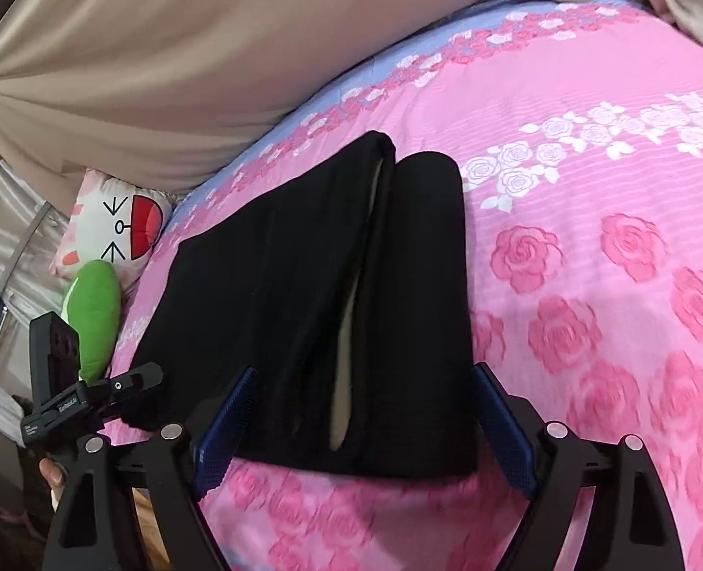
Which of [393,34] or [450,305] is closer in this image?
[450,305]

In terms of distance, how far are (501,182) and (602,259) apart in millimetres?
77

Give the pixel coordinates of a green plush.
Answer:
[94,313]

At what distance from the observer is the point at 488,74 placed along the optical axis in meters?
0.222

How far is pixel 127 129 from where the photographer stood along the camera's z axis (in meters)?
0.502

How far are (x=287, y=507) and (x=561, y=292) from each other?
0.558ft

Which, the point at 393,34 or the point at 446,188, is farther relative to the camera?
the point at 393,34

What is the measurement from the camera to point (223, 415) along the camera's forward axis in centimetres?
8.3

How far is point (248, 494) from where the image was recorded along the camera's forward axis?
0.144m

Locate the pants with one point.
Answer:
[322, 303]

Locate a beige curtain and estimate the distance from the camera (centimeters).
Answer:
(190, 58), 35.4 centimeters

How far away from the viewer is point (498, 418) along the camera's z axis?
0.260ft

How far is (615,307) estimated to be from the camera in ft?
0.283

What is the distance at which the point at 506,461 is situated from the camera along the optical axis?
7.0cm

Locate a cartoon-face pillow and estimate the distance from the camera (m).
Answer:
(116, 225), 0.683 m

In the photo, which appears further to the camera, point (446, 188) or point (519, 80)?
point (519, 80)

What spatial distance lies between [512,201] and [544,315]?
0.227 feet

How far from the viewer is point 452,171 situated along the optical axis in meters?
0.152

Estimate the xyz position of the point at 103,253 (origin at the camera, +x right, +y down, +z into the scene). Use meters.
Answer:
(-0.735, -0.096, 0.668)

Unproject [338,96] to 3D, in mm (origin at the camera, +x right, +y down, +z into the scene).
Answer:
(-24, -312, 430)

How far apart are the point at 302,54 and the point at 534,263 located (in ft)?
1.595
